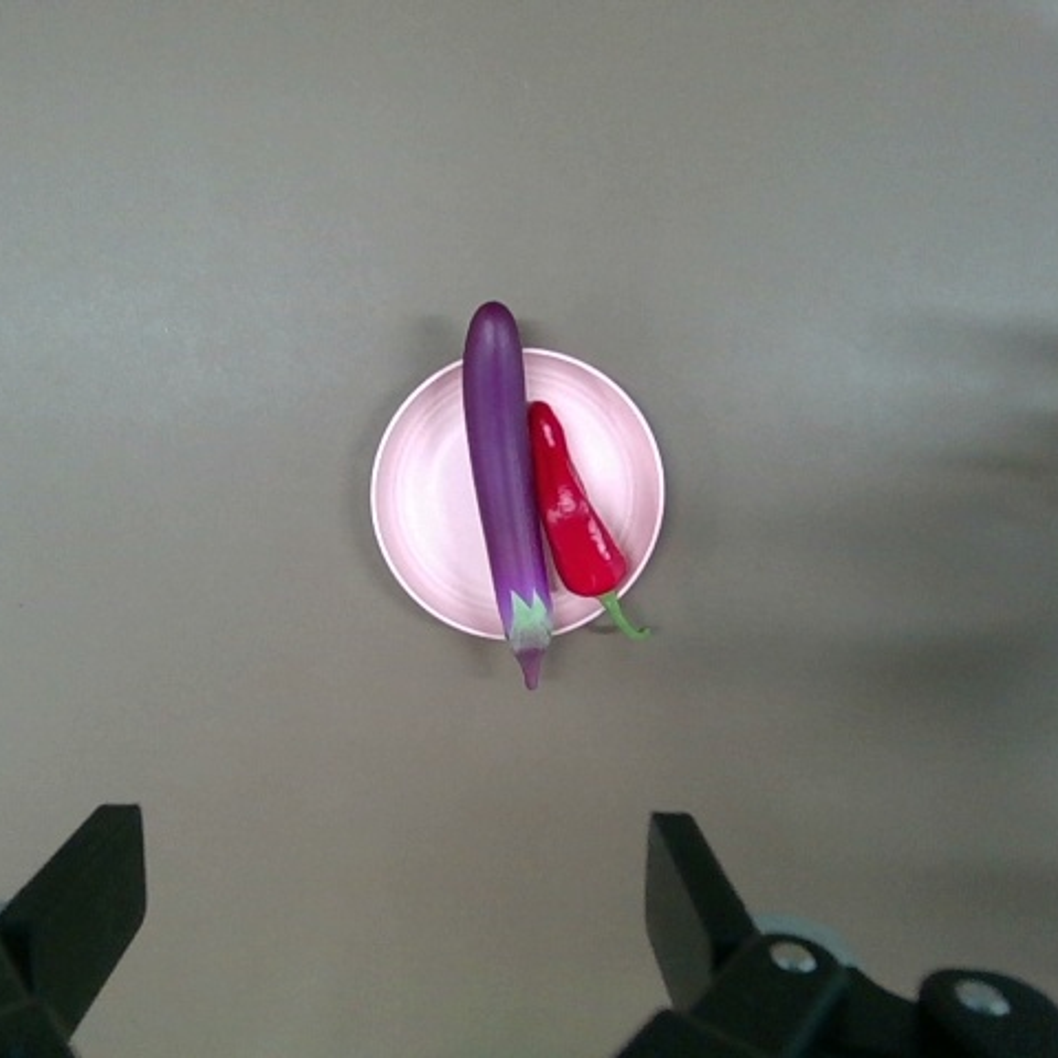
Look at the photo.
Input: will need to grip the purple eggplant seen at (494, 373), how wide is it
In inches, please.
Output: 1.4 inches.
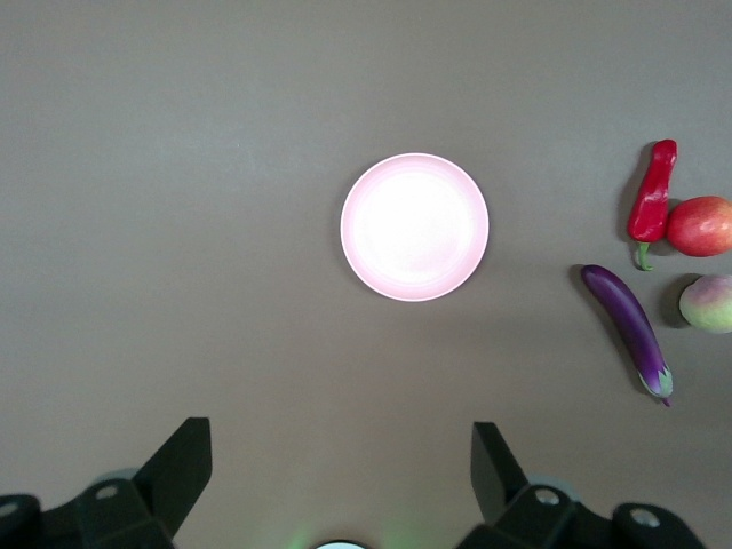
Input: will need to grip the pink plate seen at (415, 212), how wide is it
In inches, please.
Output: 7.7 inches.
